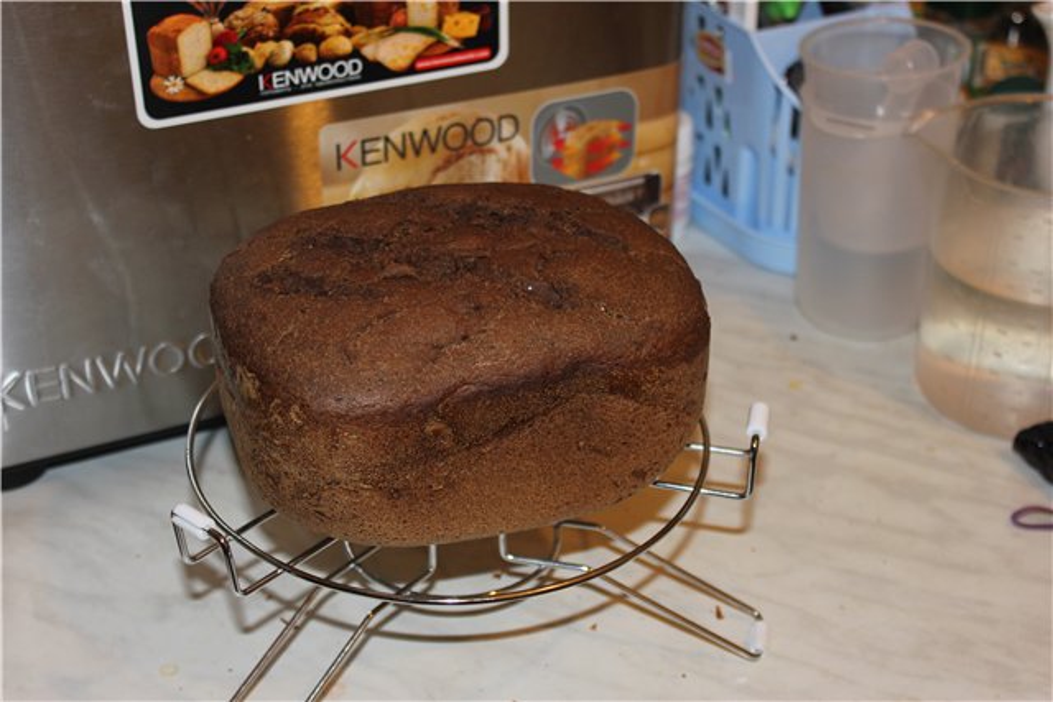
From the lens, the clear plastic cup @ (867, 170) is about 880 mm away.
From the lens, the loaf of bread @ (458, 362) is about 674 mm away.
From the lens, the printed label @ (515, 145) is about 850 mm away.
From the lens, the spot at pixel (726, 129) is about 968 mm away.
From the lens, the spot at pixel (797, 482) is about 840 mm away.
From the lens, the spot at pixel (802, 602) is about 781 mm away.
